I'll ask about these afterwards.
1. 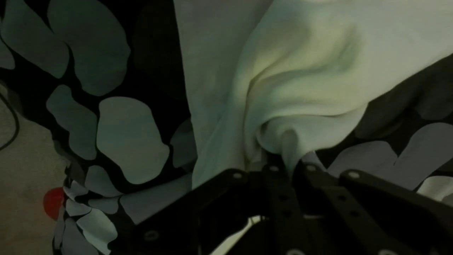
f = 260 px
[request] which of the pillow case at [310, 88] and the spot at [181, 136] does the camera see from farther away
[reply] the spot at [181, 136]
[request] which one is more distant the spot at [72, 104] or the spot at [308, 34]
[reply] the spot at [72, 104]
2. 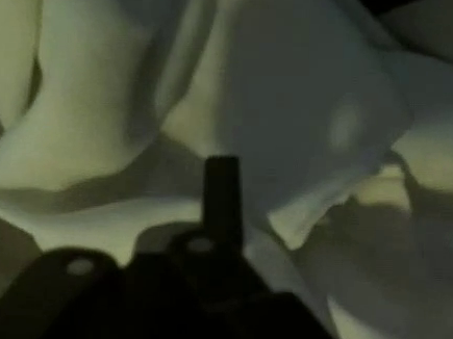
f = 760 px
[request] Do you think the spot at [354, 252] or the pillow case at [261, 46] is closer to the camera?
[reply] the pillow case at [261, 46]
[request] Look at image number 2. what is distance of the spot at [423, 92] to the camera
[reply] 17.8cm
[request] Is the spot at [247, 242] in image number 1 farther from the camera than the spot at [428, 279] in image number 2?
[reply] no
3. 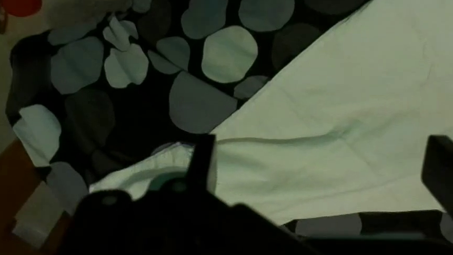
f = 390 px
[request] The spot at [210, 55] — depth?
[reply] 53.1cm
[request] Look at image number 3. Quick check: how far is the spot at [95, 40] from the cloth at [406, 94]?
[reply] 51.0cm
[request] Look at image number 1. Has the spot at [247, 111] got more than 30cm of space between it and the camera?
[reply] no
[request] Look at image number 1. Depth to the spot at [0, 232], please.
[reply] 102.0cm
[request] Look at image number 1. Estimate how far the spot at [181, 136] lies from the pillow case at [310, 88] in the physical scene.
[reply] 11.2cm
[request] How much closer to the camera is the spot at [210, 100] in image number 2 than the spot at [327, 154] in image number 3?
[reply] 33.1cm
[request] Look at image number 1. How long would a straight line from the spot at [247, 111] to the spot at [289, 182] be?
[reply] 5.1cm
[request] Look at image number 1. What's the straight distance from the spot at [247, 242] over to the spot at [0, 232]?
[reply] 134.9cm
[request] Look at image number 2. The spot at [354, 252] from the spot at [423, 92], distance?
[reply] 4.4cm
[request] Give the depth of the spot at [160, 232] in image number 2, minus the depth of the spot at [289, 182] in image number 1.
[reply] 4.1cm
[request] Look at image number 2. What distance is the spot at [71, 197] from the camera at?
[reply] 17.4cm
